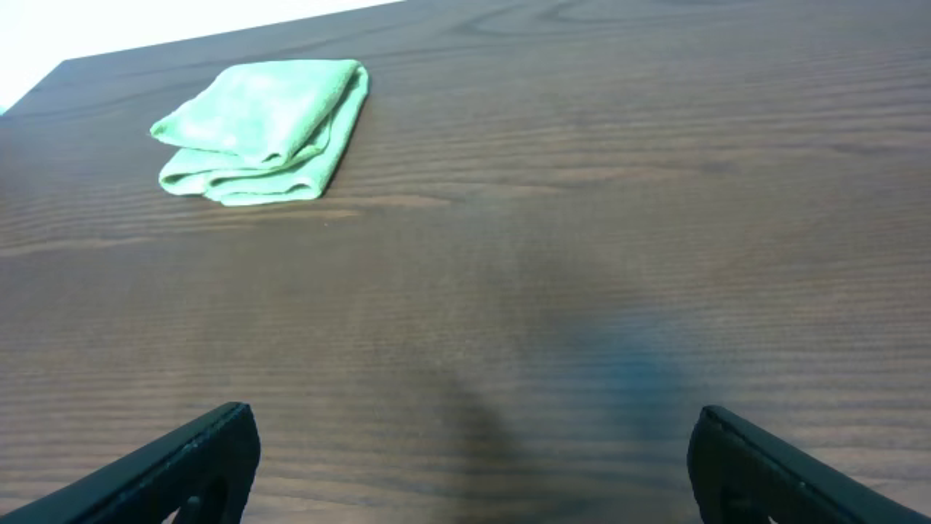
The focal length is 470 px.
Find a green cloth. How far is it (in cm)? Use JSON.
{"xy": [259, 131], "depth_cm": 35.5}
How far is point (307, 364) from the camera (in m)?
0.251
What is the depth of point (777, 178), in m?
0.279
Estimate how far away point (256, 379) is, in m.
0.250
